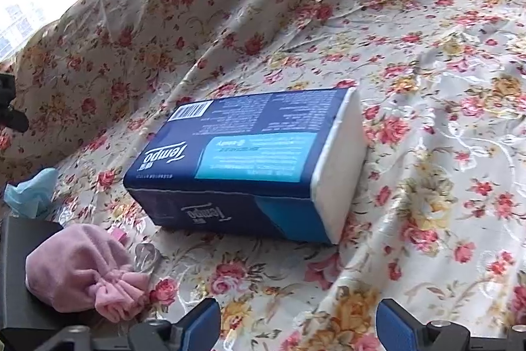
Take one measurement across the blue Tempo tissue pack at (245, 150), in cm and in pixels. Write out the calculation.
Actual size ≈ 10.1 cm
Opposite edges: (240, 234), (250, 94)
Size in the image = √((250 - 240)² + (234 - 94)²) = 140 px
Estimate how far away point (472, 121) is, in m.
0.259
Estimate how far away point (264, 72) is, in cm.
41.2
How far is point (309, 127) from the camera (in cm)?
21.7
